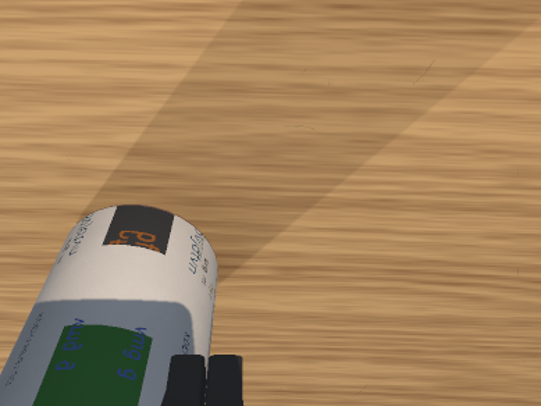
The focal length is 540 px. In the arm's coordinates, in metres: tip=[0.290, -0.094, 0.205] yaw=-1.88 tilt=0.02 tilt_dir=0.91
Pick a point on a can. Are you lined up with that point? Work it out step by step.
Can: at (95, 359)
Going straight down, the gripper lands at: (232, 130)
Gap right in the image ≈ -0.039 m
Gap up in the image ≈ -0.035 m
Image right, in the arm's axes = (cos(yaw), sin(yaw)) = (cos(-1.88), sin(-1.88)) = (-0.304, -0.953)
Image up, in the arm's axes = (-sin(yaw), cos(yaw)) = (0.953, -0.304)
Move = gap right × image right + gap up × image up = -0.039 × (-0.304, -0.953) + (-0.035) × (0.953, -0.304) = (-0.021, 0.048) m
Target = tip + move = (0.290, -0.094) + (-0.021, 0.048) = (0.269, -0.046) m
Length of the move = √((-0.021)² + 0.048²) = 0.052 m
Lined up (within 0.02 m)? 0.052 ≥ 0.02, so no
